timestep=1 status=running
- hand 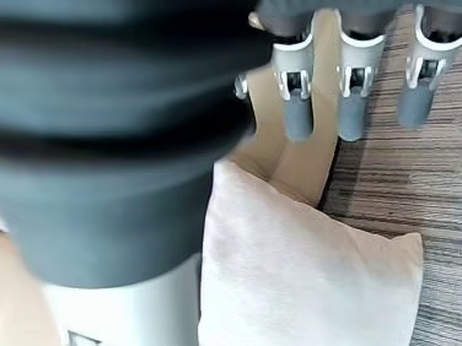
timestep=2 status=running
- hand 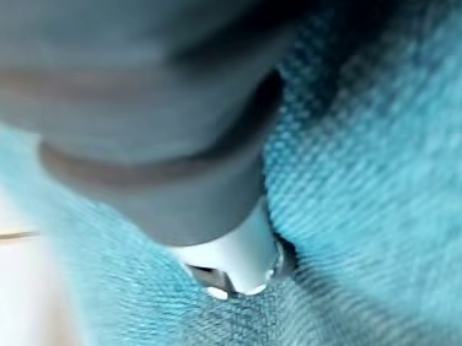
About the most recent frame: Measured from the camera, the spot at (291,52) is 0.080 metres away.
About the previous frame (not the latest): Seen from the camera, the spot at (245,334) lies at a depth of 0.424 metres.
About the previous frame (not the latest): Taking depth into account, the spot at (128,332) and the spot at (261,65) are 0.058 metres apart.
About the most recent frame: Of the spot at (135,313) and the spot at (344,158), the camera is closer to the spot at (344,158).
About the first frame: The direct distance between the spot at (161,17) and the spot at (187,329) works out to 0.064 metres.
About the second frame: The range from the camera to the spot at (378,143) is 0.079 metres.
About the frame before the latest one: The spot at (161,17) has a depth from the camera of 0.051 metres.
